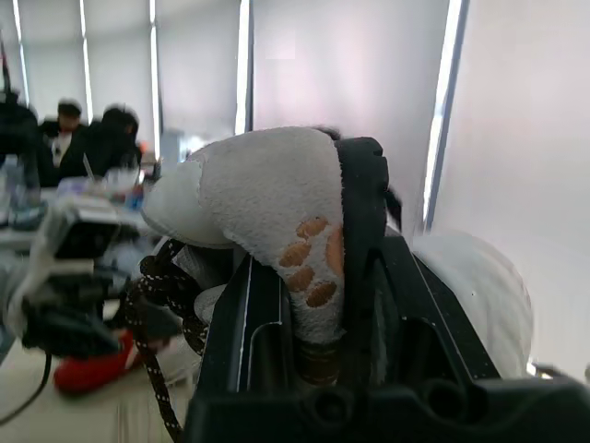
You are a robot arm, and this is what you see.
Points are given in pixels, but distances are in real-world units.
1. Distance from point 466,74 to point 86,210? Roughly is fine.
approximately 1079 mm
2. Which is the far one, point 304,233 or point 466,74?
point 466,74
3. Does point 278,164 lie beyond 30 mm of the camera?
yes
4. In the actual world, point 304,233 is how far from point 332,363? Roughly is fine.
approximately 29 mm
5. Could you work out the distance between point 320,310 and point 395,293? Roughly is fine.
approximately 15 mm
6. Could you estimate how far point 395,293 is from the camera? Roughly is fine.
approximately 63 mm
